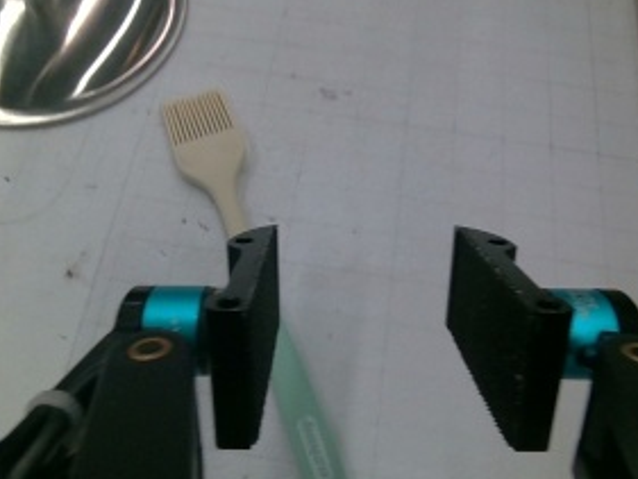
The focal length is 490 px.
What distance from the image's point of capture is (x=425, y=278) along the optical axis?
0.701 feet

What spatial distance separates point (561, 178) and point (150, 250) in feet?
0.63

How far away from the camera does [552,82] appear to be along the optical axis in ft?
0.84

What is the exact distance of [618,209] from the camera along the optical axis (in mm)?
229

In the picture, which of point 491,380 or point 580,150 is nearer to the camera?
point 491,380

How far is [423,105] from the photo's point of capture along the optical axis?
0.25 metres

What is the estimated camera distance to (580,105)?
25.0 cm

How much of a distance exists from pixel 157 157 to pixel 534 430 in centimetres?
20.2

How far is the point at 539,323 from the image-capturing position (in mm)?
73

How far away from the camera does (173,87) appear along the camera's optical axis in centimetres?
24.7

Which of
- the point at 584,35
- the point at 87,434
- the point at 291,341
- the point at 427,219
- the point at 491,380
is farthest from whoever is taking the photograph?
the point at 584,35

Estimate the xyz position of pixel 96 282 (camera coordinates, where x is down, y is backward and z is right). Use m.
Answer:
(0.018, -0.209, -0.094)

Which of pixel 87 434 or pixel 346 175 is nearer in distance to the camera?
pixel 87 434

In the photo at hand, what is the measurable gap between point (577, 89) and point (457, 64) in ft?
0.21

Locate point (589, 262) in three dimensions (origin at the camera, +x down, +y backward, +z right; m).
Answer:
(0.010, -0.219, 0.120)

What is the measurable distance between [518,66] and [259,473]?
0.23 meters

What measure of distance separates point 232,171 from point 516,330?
16.9 centimetres

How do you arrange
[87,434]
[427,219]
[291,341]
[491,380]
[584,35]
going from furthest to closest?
[584,35] > [427,219] > [291,341] > [491,380] > [87,434]

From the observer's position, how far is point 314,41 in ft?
0.85

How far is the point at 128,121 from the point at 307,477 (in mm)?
179

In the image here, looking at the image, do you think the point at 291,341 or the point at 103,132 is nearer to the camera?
the point at 291,341

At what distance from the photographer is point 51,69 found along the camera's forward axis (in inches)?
9.48

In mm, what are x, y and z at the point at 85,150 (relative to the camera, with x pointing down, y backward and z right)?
(-42, -232, -110)
